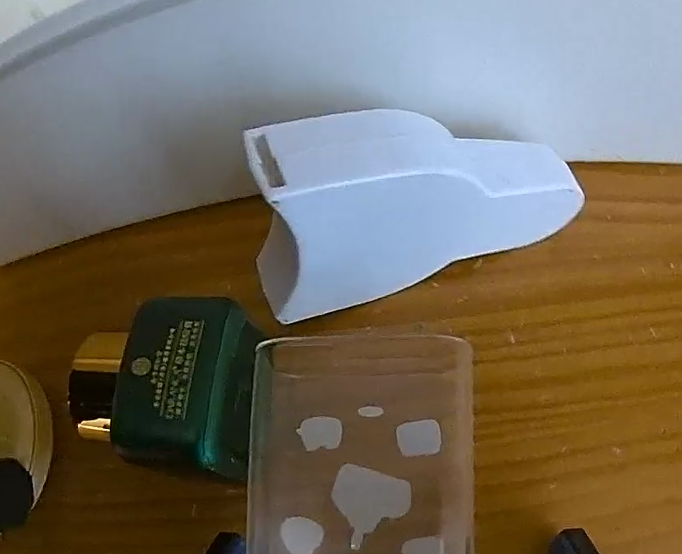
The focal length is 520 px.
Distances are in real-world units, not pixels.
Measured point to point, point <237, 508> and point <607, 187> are 14.5 centimetres apart.
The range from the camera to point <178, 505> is 12.6 centimetres.
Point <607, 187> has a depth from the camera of 15.1 centimetres.
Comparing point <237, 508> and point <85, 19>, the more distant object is point <237, 508>.
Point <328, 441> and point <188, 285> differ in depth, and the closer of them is point <328, 441>.
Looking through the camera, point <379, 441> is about 9.8 centimetres away.
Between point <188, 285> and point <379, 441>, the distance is 8.6 centimetres.
